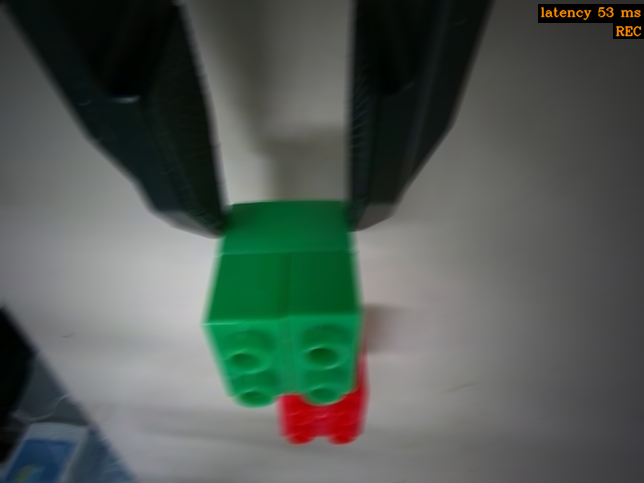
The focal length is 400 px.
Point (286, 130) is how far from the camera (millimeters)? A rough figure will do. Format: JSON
{"result_mm": 104}
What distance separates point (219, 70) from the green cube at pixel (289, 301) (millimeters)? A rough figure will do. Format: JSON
{"result_mm": 57}
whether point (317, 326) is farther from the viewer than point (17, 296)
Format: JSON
{"result": false}
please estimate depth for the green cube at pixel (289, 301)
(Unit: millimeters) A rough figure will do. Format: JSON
{"result_mm": 89}
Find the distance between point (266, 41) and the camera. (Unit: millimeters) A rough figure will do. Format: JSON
{"result_mm": 91}
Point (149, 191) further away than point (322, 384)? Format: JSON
{"result": false}
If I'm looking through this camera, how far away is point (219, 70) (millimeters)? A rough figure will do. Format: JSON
{"result_mm": 95}
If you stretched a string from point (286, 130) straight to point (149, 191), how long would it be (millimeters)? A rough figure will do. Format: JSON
{"result_mm": 43}
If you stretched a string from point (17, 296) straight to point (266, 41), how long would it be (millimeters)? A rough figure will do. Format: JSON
{"result_mm": 143}
